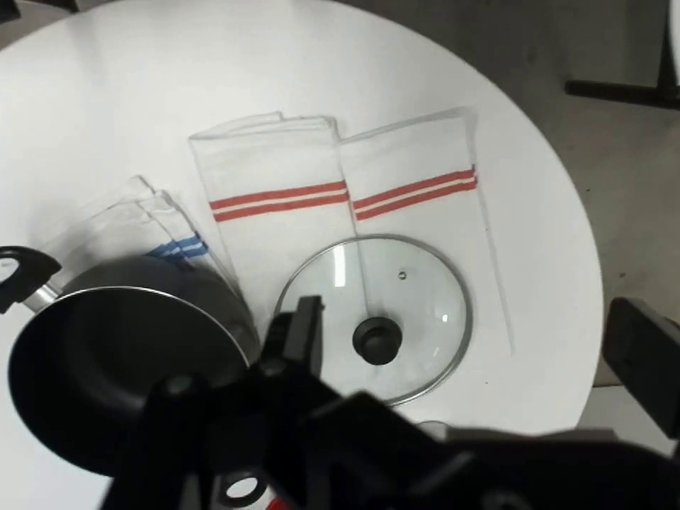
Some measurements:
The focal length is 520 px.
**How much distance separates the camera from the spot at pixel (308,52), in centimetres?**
Maybe 53.0 centimetres.

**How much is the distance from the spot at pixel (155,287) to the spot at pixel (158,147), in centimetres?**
Around 15.4 centimetres.

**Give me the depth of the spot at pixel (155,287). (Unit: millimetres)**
I'd say 518 millimetres.

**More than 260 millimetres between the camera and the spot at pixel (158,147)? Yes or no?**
Yes

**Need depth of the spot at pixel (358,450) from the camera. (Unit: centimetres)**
Approximately 8.5 centimetres.

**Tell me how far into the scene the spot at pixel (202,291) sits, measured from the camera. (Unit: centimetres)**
About 56.3 centimetres from the camera.

